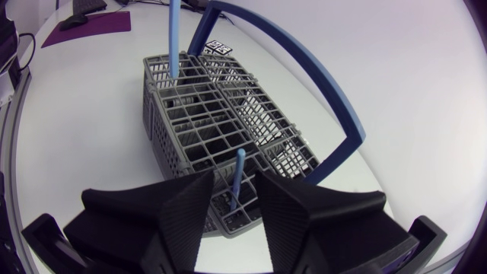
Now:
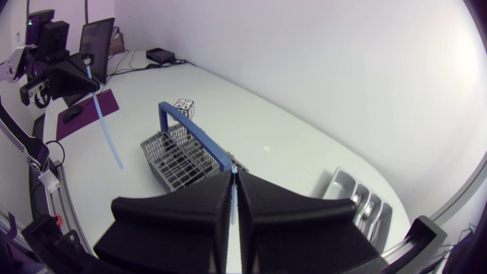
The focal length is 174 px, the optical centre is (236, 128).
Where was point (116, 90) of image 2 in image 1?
[135, 14]
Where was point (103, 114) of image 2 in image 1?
[109, 31]
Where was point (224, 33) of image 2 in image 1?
[284, 0]
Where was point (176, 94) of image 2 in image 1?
hidden
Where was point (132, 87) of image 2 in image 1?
[155, 17]
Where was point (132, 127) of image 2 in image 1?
[137, 53]
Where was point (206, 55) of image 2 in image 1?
hidden
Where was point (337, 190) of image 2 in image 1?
hidden
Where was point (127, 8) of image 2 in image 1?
out of view
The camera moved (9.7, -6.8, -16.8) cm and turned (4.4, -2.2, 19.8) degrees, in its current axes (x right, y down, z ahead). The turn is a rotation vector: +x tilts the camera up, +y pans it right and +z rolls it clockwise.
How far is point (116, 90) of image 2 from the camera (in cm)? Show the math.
In image 1: (135, 14)
Lens distortion: too large to triangulate
Depth ≈ 73.7 cm
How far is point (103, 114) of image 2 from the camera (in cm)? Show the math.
In image 1: (109, 31)
Lens distortion: too large to triangulate
Depth ≈ 58.4 cm
